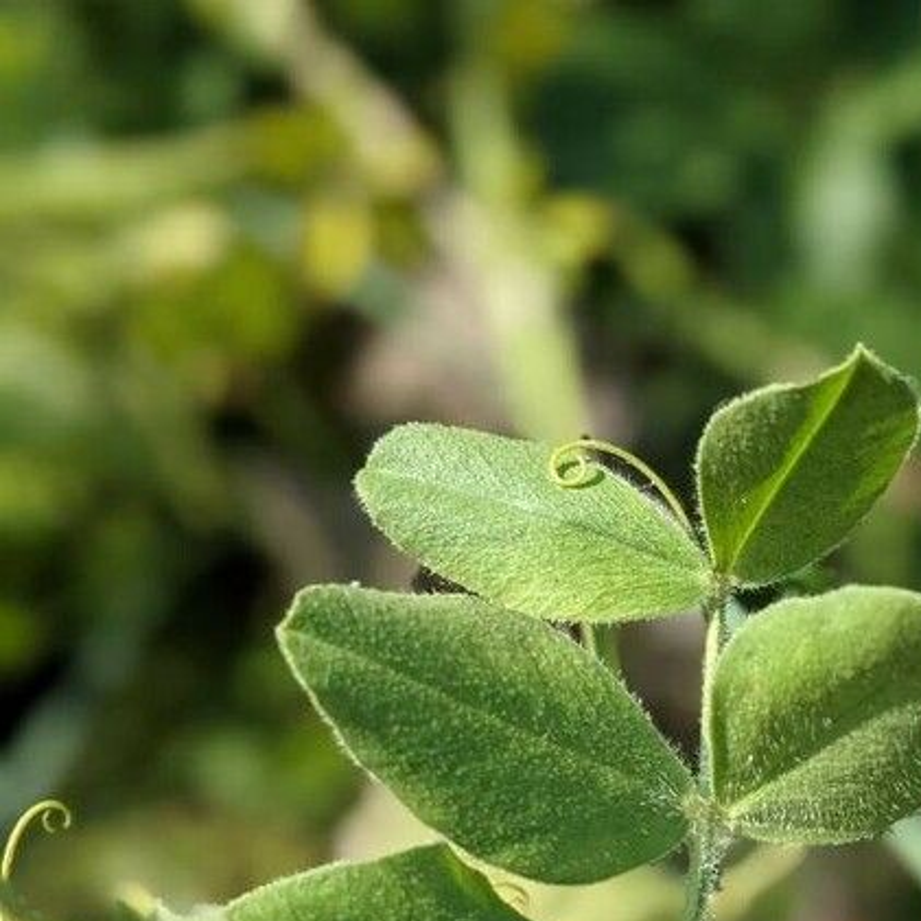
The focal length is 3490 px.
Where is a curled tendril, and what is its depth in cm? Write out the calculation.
Pixel: (587, 471)
Edges: (554, 449), (692, 523)
Apparent size = √((692 - 554)² + (523 - 449)²) = 157 px
Real size ≈ 1.1 cm
Depth = focal length · real size / apparent size = 3490 · 1.1 / 157 = 24.5 cm
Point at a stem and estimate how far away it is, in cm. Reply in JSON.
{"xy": [696, 895], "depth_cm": 24.8}
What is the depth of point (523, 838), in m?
0.24
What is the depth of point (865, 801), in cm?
24.0
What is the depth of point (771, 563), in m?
0.25
